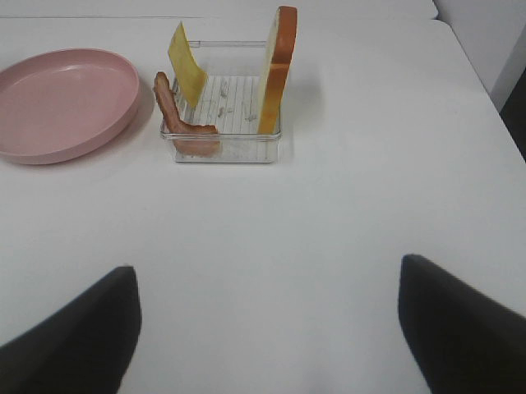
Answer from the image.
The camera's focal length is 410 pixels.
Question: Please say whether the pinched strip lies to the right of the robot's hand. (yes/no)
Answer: no

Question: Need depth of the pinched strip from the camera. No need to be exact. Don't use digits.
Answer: forty-six centimetres

